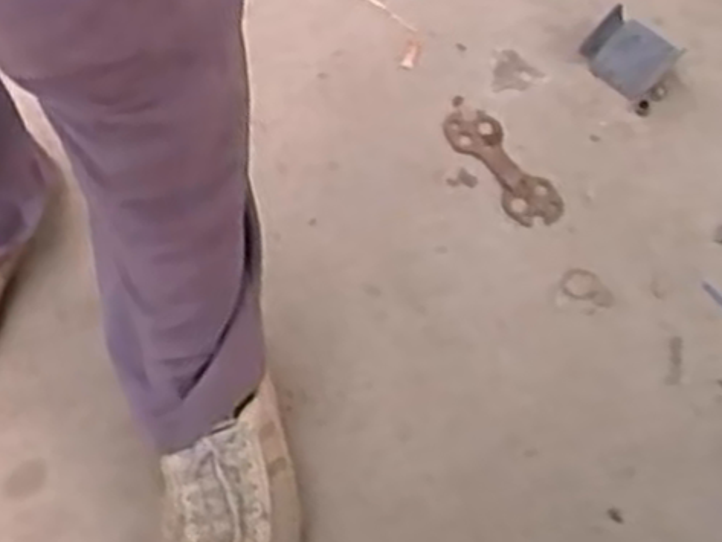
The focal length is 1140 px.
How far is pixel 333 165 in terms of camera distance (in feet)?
3.561

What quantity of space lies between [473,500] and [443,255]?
0.228 metres

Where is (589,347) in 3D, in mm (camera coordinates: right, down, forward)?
(198, 65, 998)

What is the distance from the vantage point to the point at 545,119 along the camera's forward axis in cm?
110.8

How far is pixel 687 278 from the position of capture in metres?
0.981

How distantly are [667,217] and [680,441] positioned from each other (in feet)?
0.643

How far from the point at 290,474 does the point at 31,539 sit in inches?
8.36

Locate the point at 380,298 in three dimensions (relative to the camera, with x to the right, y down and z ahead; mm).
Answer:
(18, 24, 1020)

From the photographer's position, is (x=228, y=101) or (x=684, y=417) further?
(x=684, y=417)

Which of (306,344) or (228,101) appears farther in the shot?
(306,344)

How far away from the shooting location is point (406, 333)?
1.002m

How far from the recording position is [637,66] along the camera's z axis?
1.093 meters

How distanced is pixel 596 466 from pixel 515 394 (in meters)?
0.086

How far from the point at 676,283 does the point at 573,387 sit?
0.126 meters

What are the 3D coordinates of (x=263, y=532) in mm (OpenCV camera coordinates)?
(-74, 197, 889)

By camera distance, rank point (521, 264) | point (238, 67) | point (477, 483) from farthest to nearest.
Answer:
point (521, 264), point (477, 483), point (238, 67)

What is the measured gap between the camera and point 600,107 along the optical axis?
3.570 feet

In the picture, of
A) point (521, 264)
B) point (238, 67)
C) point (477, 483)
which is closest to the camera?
point (238, 67)

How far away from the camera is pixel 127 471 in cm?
94.9

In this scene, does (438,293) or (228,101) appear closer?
(228,101)

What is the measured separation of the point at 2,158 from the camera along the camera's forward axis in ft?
3.168

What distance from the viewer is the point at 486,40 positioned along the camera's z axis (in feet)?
3.699

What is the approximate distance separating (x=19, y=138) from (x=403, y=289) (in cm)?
36.2
